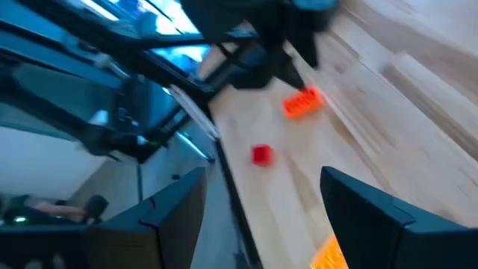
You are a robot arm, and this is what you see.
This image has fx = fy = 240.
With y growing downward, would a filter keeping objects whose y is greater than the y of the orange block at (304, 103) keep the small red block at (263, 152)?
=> Yes
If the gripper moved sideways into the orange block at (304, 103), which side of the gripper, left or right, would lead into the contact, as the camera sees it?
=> Right
